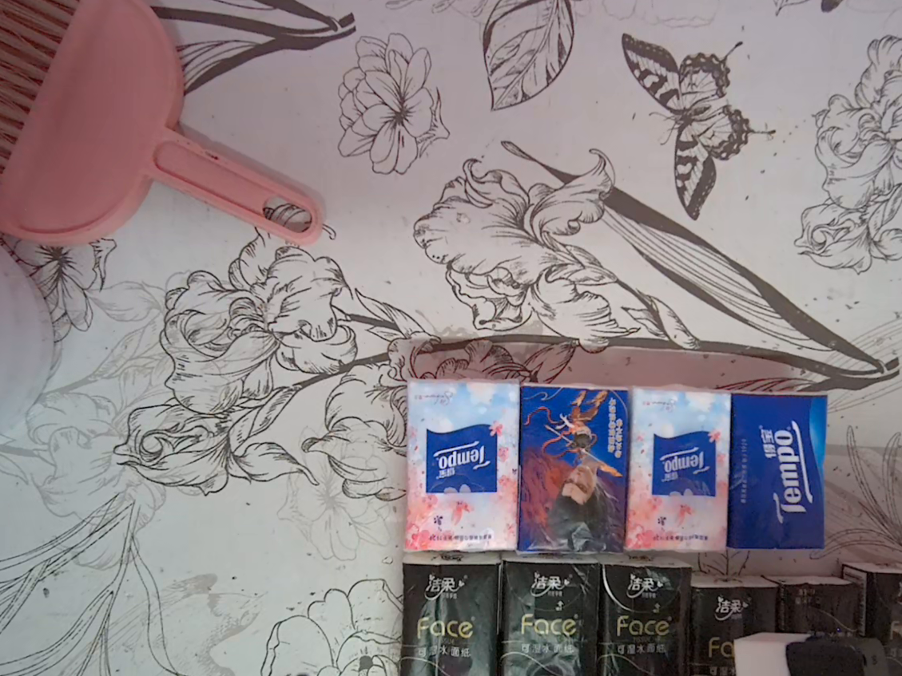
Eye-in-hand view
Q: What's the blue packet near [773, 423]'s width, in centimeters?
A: 4.8 centimeters
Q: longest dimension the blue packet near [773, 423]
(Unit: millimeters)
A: 71 millimeters
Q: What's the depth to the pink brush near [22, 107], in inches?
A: 9.6 inches
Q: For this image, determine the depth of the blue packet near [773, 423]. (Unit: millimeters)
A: 264 millimeters
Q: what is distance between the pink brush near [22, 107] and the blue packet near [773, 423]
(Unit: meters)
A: 0.377 meters
